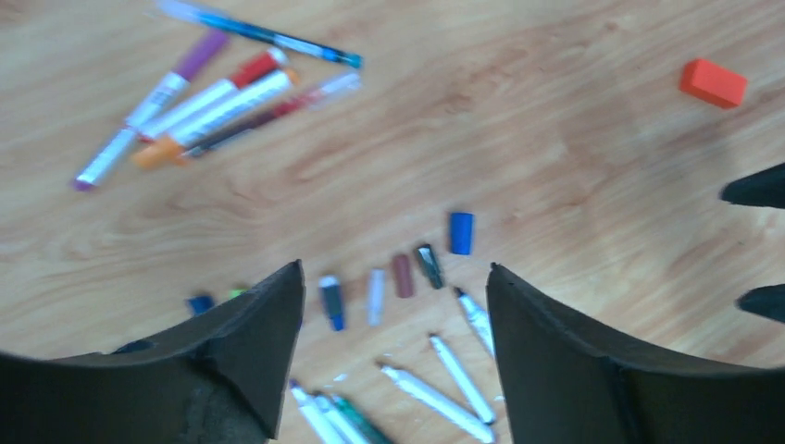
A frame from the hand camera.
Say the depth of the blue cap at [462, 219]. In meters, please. It's 0.294 m away.
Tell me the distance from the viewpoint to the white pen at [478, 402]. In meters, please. Close to 0.303 m.
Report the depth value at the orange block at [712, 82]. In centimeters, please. 32.9 cm from the camera.
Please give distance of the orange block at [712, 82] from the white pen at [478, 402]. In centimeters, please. Somewhere around 32.5 cm.
